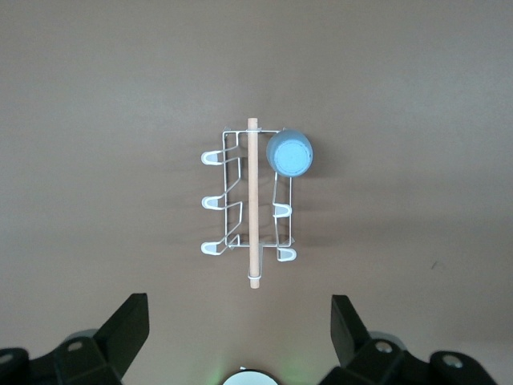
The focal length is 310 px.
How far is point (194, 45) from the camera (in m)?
0.573
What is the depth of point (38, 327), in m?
0.693
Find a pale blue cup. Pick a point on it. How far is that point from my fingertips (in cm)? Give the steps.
Where the fingertips would meet: pixel (239, 313), depth ≈ 16.4 cm
Pale blue cup: pixel (289, 148), depth ≈ 43.9 cm
Ahead = object depth - fingertip depth = 43.9 - 16.4 = 27.5 cm
Right of the fingertips ≈ 5.4 cm
Down from the fingertips ≈ -12.9 cm
Straight-line distance = sqrt(ahead^2 + right^2 + down^2) = sqrt(27.5^2 + 5.4^2 + (-12.9)^2) = 30.9 cm
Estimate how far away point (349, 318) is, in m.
0.127
